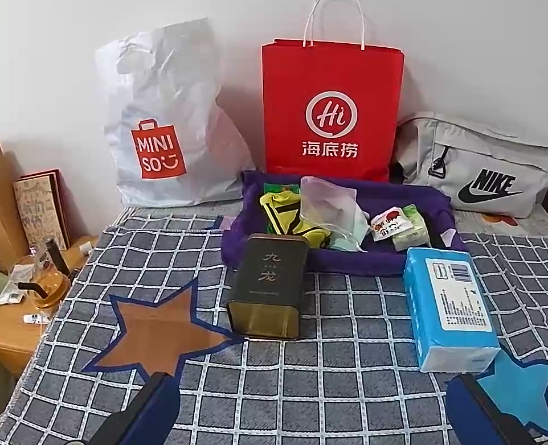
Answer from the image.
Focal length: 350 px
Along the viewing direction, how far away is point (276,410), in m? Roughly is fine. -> 0.31 m
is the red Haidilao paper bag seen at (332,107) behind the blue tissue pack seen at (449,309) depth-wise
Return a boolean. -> true
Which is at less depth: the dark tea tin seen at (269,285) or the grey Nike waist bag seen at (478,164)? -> the dark tea tin
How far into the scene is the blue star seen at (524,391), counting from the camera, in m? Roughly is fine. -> 0.29 m
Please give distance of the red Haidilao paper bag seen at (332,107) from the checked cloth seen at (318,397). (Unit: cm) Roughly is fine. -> 44 cm
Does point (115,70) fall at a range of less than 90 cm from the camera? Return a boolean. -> true
